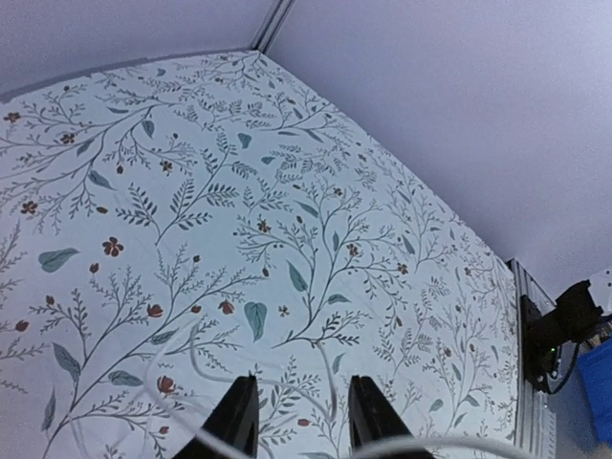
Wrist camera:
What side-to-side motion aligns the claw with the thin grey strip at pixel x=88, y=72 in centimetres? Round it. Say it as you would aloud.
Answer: left by twenty-eight centimetres
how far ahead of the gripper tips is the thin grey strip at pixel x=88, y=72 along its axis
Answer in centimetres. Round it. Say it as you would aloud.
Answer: thirty-two centimetres
